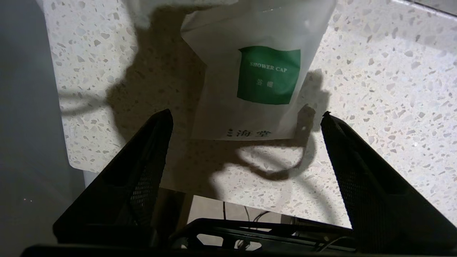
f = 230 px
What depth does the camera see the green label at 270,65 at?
10.7 cm
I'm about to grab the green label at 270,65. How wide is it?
2.8 cm
